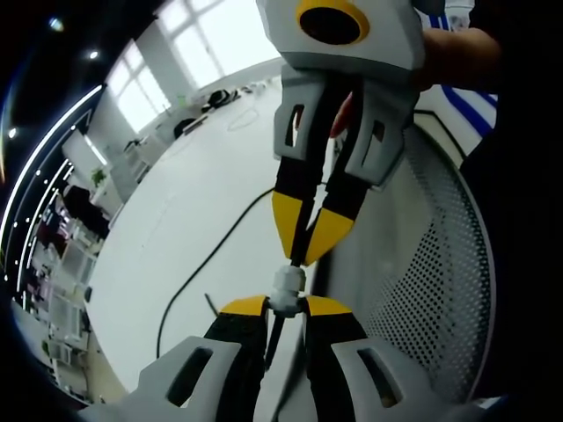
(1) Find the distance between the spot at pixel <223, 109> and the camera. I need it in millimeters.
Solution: 1239
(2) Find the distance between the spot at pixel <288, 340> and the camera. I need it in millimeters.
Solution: 244
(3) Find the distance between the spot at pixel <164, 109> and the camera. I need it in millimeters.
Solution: 2410
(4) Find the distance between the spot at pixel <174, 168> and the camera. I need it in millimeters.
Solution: 817
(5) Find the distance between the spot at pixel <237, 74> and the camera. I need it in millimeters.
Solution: 1871
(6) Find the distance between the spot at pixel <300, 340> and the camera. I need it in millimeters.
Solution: 244
